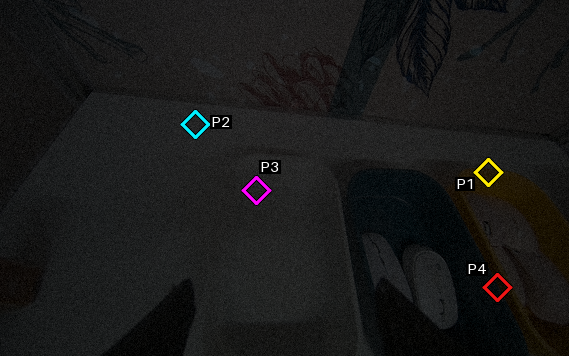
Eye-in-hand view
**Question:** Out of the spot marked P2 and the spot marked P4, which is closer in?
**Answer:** spot marked P4

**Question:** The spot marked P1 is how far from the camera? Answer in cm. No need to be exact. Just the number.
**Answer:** 34

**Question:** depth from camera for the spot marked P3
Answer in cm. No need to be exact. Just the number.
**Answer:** 33

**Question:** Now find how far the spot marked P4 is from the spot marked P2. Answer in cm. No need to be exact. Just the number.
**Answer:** 51

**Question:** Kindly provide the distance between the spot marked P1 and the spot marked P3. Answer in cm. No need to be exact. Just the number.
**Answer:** 40

